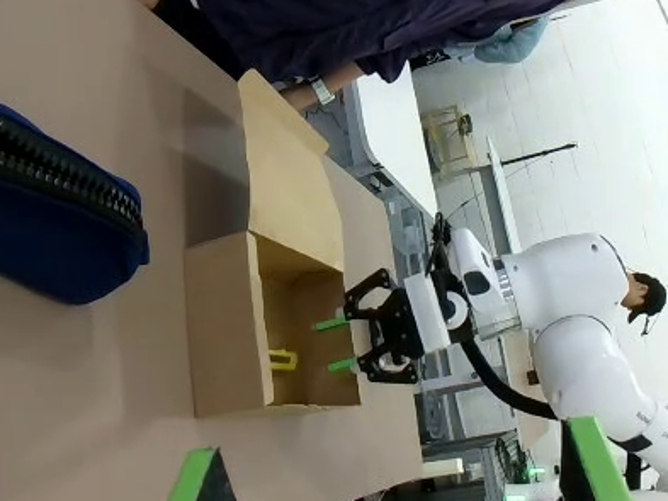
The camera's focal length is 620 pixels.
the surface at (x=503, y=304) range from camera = 25.6 inches
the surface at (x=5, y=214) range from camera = 15.4 inches
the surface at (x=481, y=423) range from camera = 147.5 inches
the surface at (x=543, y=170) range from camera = 174.7 inches
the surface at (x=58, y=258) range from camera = 17.3 inches
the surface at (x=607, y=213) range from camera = 162.7 inches
